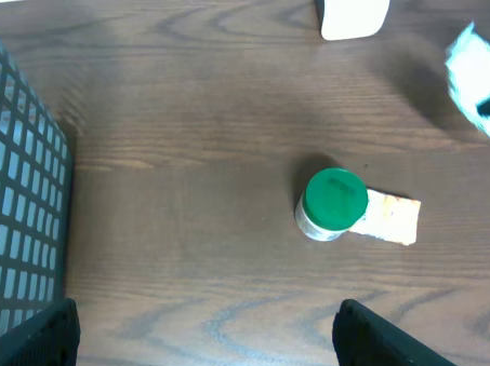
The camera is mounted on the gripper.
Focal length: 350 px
tool tip to the green-lidded jar along axis ... 25 cm
hand lateral shift for the green-lidded jar ... right 13 cm
